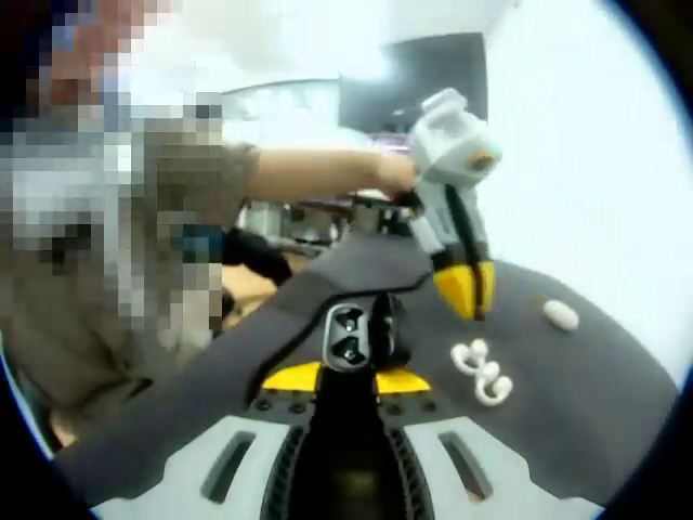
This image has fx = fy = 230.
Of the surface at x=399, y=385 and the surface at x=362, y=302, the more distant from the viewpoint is the surface at x=362, y=302.
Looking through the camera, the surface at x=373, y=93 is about 71.1 cm away.
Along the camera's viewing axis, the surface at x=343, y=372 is 8.9 cm out.
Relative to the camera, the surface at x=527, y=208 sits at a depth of 77.8 cm.
